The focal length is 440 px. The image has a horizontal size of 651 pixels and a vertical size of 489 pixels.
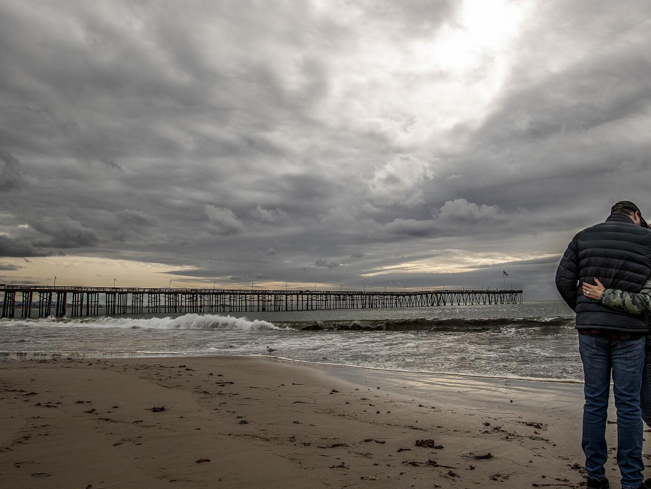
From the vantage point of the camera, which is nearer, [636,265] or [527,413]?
[636,265]

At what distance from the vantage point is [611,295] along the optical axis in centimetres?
288

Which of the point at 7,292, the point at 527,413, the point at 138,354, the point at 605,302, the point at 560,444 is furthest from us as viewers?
the point at 7,292

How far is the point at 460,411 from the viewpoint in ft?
19.8

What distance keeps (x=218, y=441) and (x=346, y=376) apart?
5.51 m

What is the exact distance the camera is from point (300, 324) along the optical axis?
36.4 m

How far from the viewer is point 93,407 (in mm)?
6411

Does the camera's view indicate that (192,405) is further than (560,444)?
Yes

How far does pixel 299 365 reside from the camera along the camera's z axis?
40.2 feet

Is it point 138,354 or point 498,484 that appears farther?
point 138,354

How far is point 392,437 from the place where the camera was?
15.9 ft

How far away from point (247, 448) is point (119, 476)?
1.18 metres

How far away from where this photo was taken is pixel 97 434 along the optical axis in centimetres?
502

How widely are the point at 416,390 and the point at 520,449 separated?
3.65 metres

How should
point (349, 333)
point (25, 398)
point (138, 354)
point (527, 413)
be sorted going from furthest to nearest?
point (349, 333) > point (138, 354) > point (25, 398) > point (527, 413)

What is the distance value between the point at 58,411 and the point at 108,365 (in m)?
5.57

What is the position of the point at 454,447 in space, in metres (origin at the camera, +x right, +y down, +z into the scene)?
(1.35, 2.11, 4.38)

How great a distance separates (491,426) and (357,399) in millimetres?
2574

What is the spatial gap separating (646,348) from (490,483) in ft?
5.32

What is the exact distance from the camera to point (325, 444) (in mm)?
4622

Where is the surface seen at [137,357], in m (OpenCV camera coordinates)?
(-5.52, 3.44, 13.89)

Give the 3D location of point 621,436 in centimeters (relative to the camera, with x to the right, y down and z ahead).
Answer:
(218, 142, 297)

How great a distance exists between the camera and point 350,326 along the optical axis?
32285 millimetres
